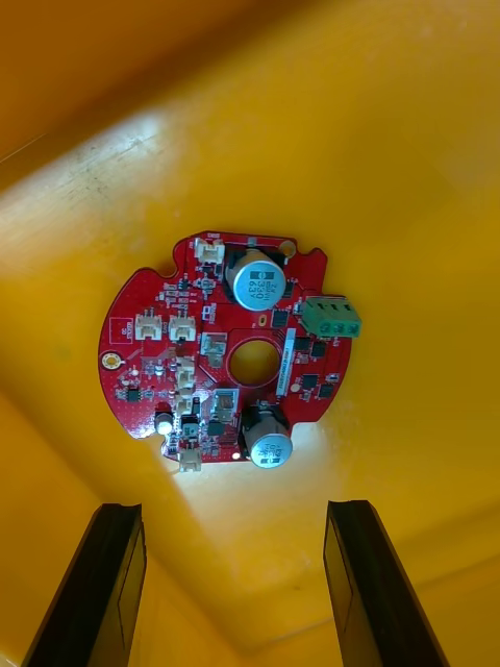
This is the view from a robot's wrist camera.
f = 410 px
Width of the circuit board greater than 5.1 centimetres? Yes
Tell me the width of the small green connector seen at column 318, row 316 in the real world. I need it in centimeters. About 1.9 centimetres
Roughly how far is the circuit board seen at column 169, row 357 from the small green connector seen at column 318, row 316 in the actual scene, in centimeters? About 5.2 centimetres
Depth to the white connector seen at column 176, row 327, please. I need it in centimeters. About 12.9 centimetres
